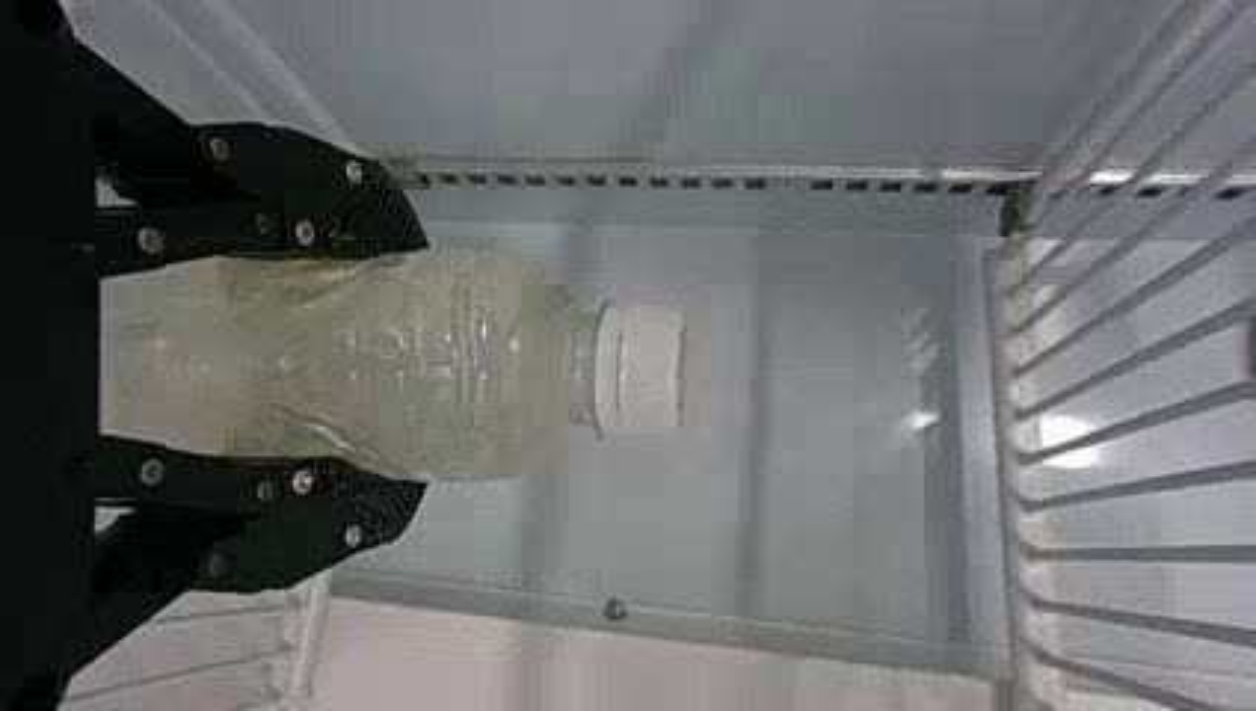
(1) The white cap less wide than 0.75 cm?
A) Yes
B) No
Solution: B
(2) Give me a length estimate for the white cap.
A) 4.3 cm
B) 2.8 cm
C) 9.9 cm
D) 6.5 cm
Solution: B
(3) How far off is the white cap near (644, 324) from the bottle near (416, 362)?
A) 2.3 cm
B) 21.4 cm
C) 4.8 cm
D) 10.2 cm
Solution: C
